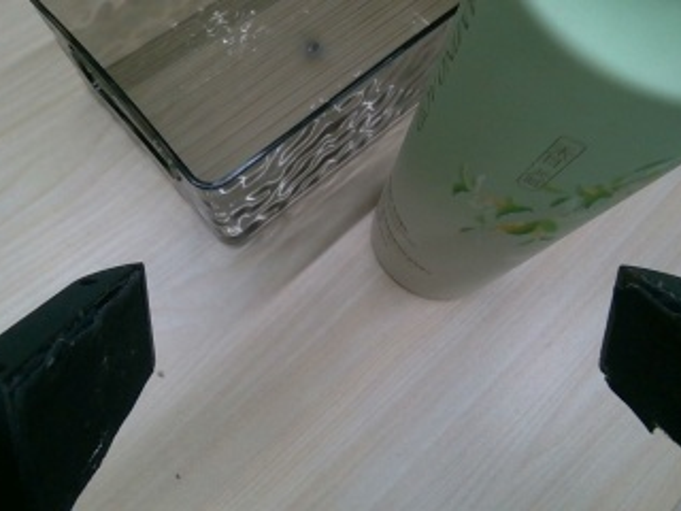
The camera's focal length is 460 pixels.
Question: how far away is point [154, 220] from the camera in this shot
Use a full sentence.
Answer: Looking through the camera, point [154, 220] is about 0.262 m away.

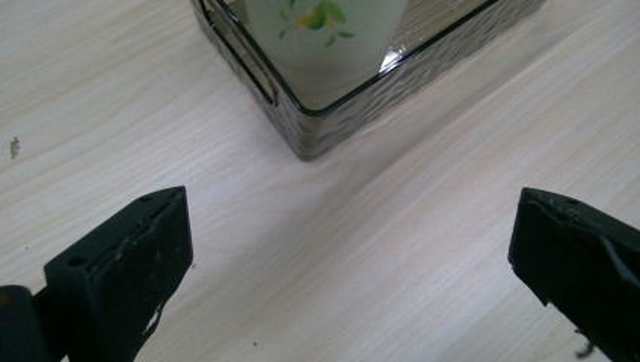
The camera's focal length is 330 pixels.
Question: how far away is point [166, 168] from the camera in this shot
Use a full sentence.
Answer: Looking through the camera, point [166, 168] is about 0.225 m away.

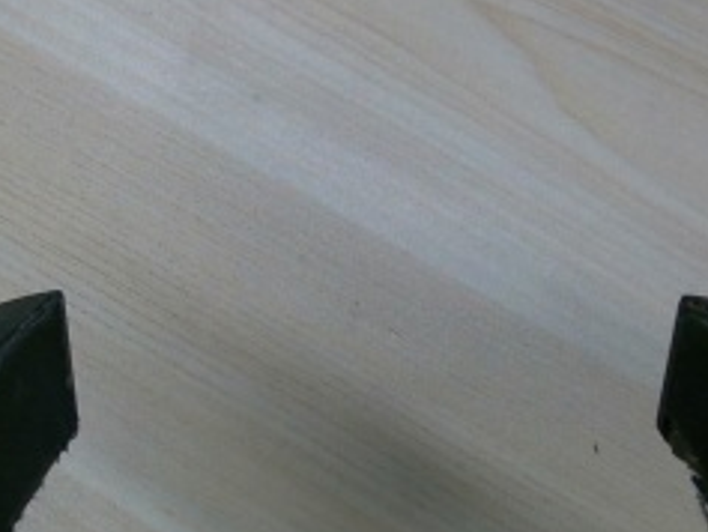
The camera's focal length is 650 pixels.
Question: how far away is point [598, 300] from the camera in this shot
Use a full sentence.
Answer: Looking through the camera, point [598, 300] is about 0.156 m away.

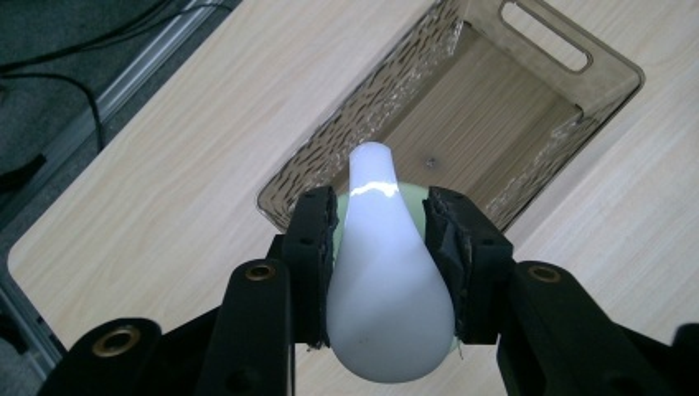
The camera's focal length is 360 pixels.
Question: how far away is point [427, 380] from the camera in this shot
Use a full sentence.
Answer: Looking through the camera, point [427, 380] is about 0.320 m away.

